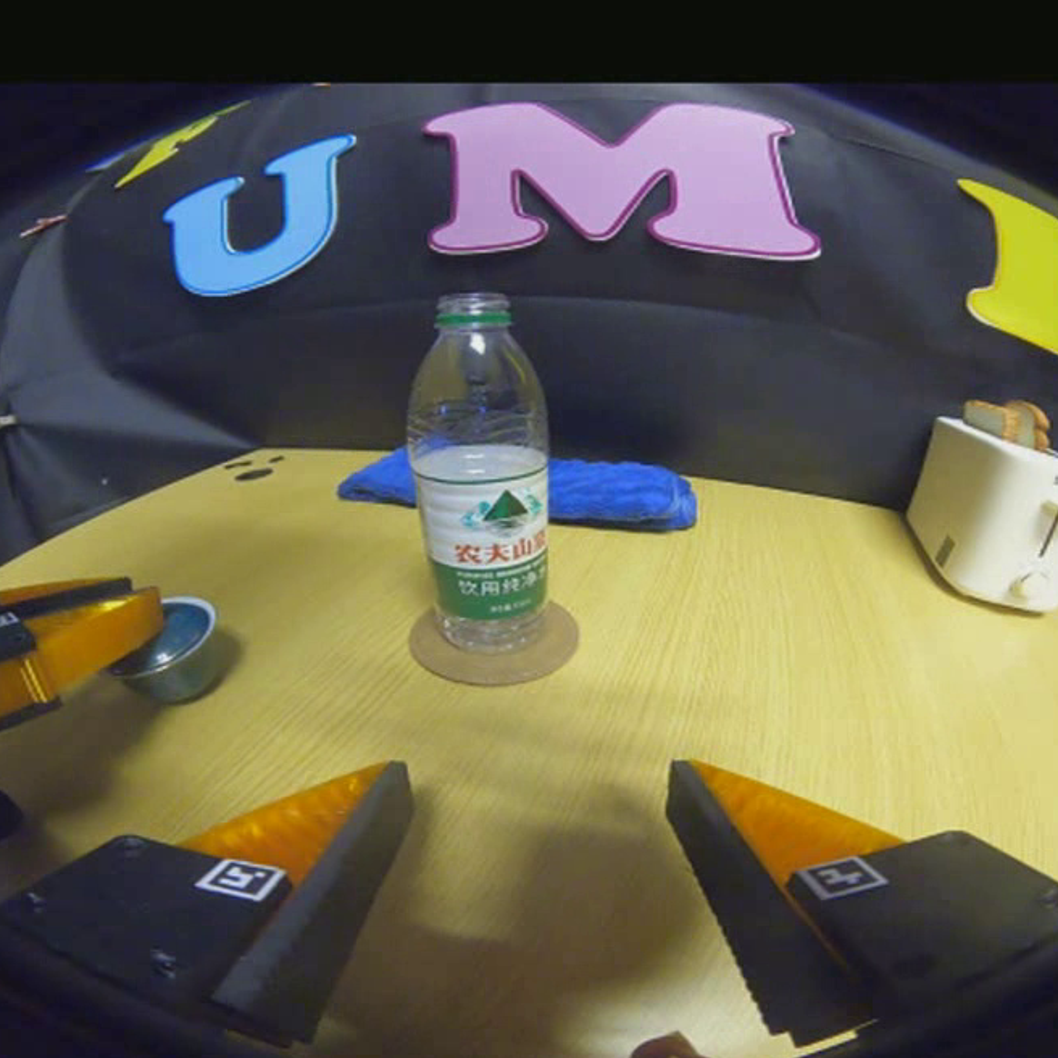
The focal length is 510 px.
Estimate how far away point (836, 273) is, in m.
0.35
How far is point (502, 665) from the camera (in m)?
0.28
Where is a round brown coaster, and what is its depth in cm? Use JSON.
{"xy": [454, 663], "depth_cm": 27.6}
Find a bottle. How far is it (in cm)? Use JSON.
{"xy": [476, 397], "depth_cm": 19.3}
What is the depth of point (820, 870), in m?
0.07
